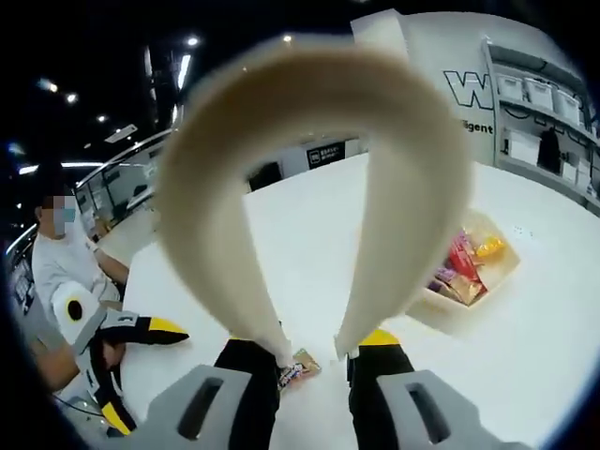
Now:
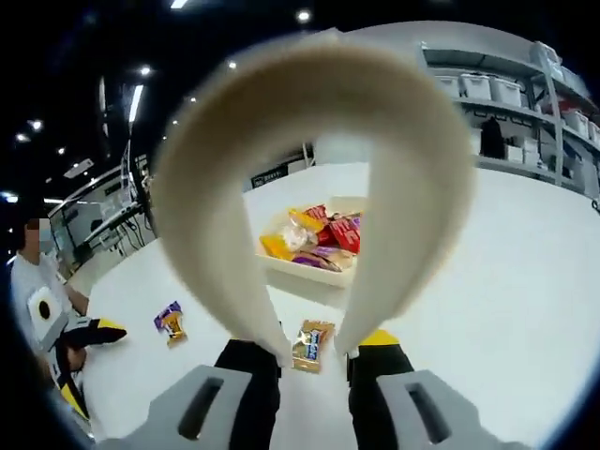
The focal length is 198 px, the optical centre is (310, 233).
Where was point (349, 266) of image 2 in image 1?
[467, 295]
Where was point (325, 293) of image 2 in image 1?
[432, 315]
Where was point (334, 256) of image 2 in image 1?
[453, 281]
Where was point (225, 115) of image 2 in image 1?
on the gripper
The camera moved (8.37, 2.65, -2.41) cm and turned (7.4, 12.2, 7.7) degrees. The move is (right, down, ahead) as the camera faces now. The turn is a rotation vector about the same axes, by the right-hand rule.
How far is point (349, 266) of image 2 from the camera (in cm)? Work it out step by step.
Match in image 1: (467, 295)
Lens distortion: too large to triangulate
Estimated depth ≈ 17.4 cm
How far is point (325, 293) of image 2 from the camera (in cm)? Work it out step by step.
Match in image 1: (432, 315)
Lens distortion: too large to triangulate
Estimated depth ≈ 19.6 cm
